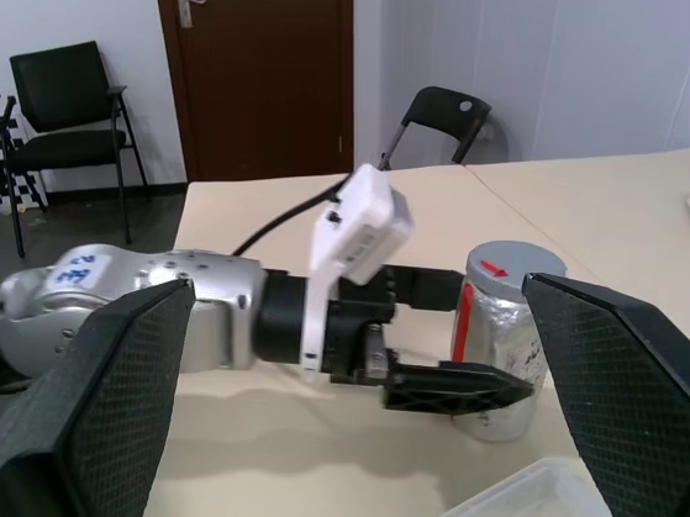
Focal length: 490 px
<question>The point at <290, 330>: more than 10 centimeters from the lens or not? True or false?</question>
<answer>True.</answer>
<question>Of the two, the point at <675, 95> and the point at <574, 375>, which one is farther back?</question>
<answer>The point at <675, 95>.</answer>
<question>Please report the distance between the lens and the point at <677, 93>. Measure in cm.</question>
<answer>79.4 centimeters.</answer>
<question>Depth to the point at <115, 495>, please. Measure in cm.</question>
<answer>6.5 centimeters.</answer>
